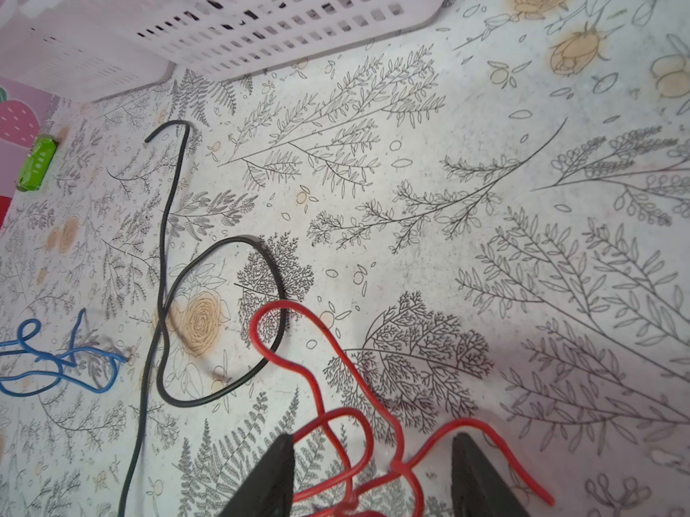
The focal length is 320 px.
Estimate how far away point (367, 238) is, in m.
0.161
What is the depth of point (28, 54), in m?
0.275
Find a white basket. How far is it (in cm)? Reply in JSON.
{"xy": [58, 51], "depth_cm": 26.8}
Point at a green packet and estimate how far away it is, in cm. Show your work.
Location: (43, 149)
Opposite edges: (25, 191), (48, 136)
Apparent size = √((48 - 25)² + (191 - 136)²) = 60 px
True size ≈ 7.4 cm
Distance = focal length × true size / apparent size = 320 × 7.4 / 60 = 39.5 cm
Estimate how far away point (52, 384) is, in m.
0.272
